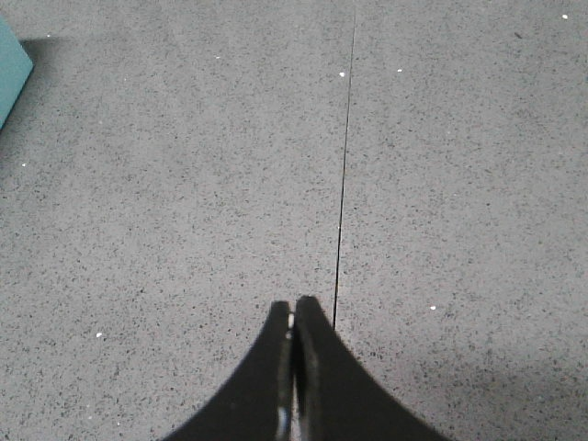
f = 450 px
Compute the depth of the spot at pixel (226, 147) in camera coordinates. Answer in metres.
Roughly 0.453 metres.
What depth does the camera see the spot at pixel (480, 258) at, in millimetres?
Roughly 348 millimetres.
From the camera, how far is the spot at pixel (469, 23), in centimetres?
Roughly 47.9 centimetres.
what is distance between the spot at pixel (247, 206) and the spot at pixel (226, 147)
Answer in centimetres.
Roughly 7.7 centimetres.
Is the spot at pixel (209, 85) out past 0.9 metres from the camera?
Nope.
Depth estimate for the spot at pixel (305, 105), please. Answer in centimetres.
Roughly 46.3 centimetres.
